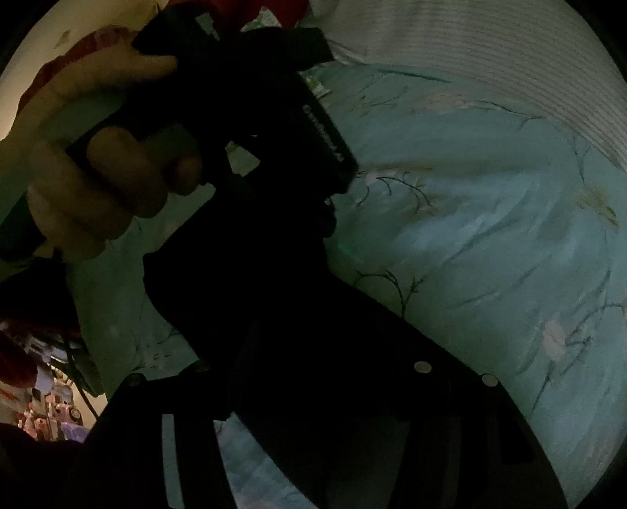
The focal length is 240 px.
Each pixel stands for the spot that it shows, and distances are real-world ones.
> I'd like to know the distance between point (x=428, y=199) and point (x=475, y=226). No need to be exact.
Approximately 51 mm.
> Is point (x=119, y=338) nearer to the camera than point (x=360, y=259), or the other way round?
Point (x=360, y=259).
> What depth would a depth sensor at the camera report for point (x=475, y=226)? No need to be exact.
Approximately 168 mm.
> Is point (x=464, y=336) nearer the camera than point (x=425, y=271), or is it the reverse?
Point (x=464, y=336).
